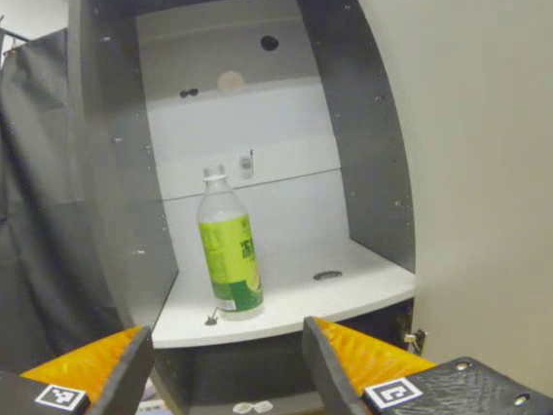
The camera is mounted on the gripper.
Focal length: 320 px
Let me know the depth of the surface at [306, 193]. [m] It's roughly 0.653 meters from the lens.
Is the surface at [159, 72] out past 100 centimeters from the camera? no
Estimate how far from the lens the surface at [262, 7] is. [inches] It's about 22.6 inches away.
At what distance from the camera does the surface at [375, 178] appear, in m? 0.498 meters.
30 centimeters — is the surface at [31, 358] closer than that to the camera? no
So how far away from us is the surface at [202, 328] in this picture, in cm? 36.9 centimeters, roughly.
